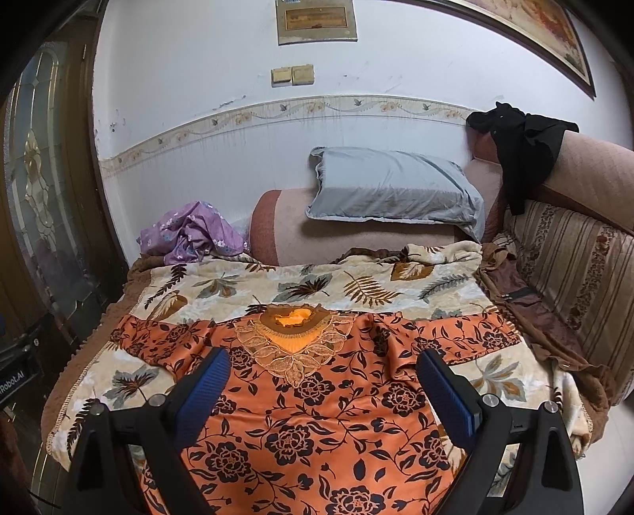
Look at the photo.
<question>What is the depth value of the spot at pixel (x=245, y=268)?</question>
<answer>76.7 centimeters</answer>
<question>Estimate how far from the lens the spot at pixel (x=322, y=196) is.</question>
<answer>67.8 centimeters</answer>
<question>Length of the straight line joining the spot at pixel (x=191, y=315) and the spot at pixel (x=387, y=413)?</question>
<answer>53.0 centimeters</answer>
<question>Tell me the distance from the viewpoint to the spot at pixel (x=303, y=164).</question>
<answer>92.7 centimeters</answer>
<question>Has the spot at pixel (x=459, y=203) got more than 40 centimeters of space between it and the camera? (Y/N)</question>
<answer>Y</answer>
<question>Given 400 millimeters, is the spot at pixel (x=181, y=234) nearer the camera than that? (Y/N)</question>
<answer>N</answer>
